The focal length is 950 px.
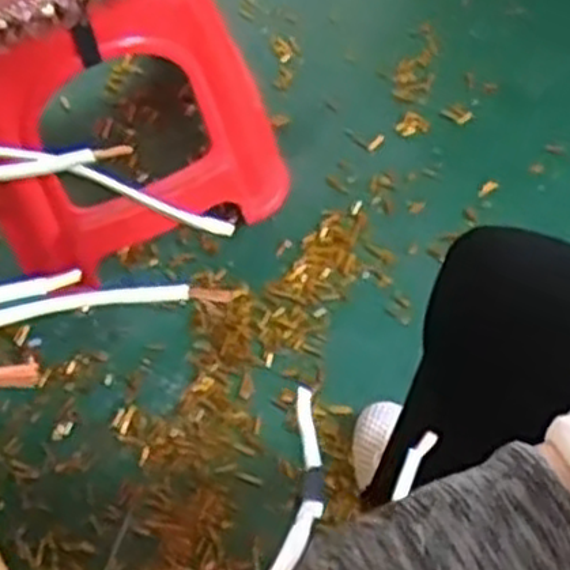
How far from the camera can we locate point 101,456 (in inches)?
46.25

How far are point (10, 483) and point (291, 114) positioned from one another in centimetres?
63.0

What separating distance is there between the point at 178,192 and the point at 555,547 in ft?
3.239

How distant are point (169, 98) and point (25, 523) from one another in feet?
2.092

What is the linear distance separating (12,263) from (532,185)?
732 mm

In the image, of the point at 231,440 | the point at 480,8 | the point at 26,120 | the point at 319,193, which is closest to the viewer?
the point at 26,120

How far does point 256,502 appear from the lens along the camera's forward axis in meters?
1.143

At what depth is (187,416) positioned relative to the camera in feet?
3.895

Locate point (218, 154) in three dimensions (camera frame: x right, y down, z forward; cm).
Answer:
(-8.6, -16.9, 121.6)

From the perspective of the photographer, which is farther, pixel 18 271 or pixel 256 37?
pixel 256 37

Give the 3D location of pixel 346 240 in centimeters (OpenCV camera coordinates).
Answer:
(8.3, -6.1, 127.8)

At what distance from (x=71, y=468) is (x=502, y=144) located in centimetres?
72.8

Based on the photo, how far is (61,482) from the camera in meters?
1.166

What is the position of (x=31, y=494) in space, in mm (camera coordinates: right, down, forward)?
(-301, 248, 1163)

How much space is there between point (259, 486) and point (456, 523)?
2.868 feet

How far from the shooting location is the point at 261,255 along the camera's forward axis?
1288 millimetres

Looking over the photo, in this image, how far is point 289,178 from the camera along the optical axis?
4.300ft

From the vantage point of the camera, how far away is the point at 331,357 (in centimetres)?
121.3

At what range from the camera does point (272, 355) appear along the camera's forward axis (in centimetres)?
122.0

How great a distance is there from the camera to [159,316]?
1243 mm

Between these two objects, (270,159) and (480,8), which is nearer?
(270,159)

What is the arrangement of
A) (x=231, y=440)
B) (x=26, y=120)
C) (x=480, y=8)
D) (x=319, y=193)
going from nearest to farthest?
(x=26, y=120), (x=231, y=440), (x=319, y=193), (x=480, y=8)
